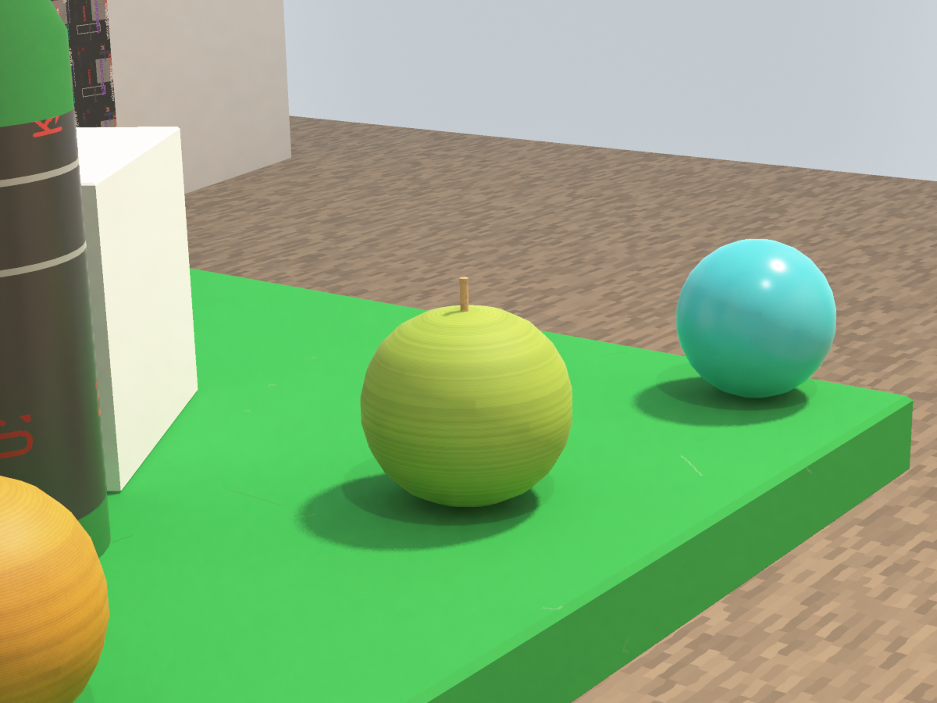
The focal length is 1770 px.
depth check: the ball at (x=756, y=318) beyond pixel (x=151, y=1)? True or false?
False.
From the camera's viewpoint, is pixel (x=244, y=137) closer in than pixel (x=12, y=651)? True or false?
False.
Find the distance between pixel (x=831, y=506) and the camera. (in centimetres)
Around 59.4 cm.
